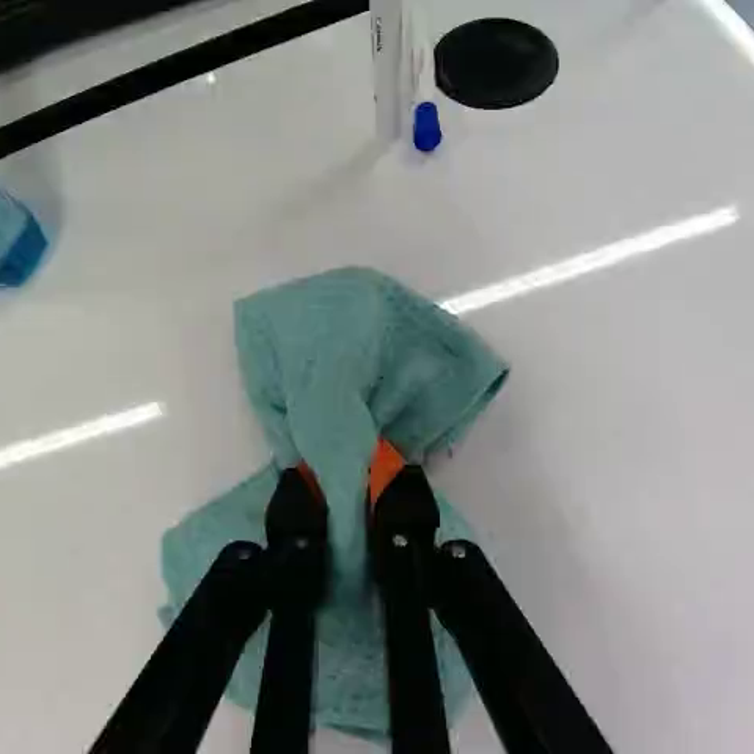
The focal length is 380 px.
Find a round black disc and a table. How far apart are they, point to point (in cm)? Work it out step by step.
Round black disc: pixel (498, 65), depth ≈ 26.4 cm
Table: pixel (36, 614), depth ≈ 21.1 cm
Gap in the image plane ≈ 46.2 cm
Depth gap = 26.4 - 21.1 = 5.3 cm
Straight-line distance = √(gap in the image plane² + depth gap²) = √(46.2² + 5.3²) = 46.5 cm
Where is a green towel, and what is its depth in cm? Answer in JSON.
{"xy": [349, 354], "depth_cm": 14.2}
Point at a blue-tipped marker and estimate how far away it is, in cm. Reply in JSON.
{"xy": [426, 128], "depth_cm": 24.7}
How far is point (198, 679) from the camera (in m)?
0.09
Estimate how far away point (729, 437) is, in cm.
19.3
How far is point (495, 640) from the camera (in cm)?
9.6
